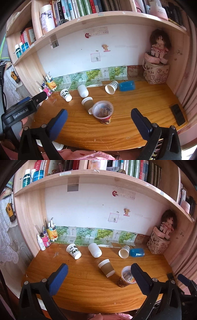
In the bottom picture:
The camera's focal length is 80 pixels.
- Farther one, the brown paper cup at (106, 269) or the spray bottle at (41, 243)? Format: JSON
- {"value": "spray bottle"}
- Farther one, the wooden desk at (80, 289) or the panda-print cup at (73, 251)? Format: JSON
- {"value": "panda-print cup"}
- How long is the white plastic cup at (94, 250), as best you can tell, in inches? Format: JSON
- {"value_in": 4.1}
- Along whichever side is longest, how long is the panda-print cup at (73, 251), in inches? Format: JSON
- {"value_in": 4.2}
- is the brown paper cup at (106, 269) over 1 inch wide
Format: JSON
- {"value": true}
